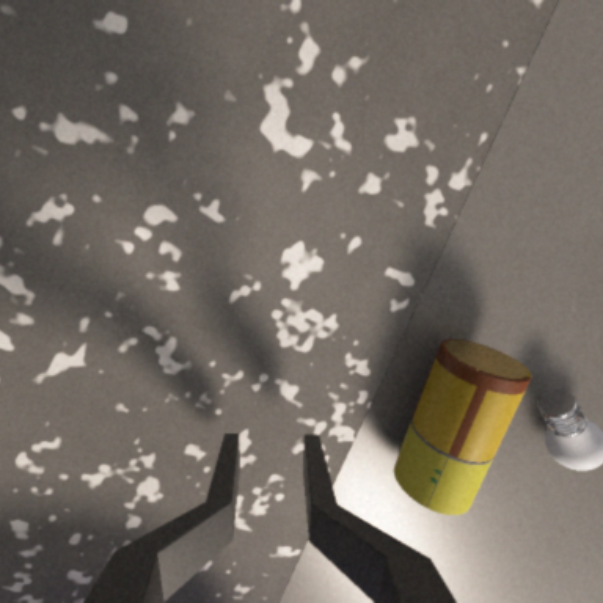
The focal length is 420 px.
Q1. With depth held fixed, what translation aligns the gripper with the battery?
1: 2.2 inches to the left, 0.4 inches up
2: 2.2 inches to the right, 0.4 inches up
A1. 2: 2.2 inches to the right, 0.4 inches up

Q2. Checking alignment with the spot at pixel 482,303: does the arm go left or right?
1: left
2: right
A2. 2: right

Q3. What's the remaining forward stroke to the bulb?
A3. 0.8 inches

Q4. Test item: indicate whether the bulb is located left or right of the gripper.
1: left
2: right
A4. 2: right

Q5. how much distance between gripper fingers and the spot at pixel 190,156
1: 3.5 inches
2: 5.3 inches
A5. 1: 3.5 inches

Q6. Give the horizontal offset in the image from the fingertips to the spot at pixel 424,252.
1: 1.8 inches to the left
2: 1.8 inches to the right
A6. 2: 1.8 inches to the right

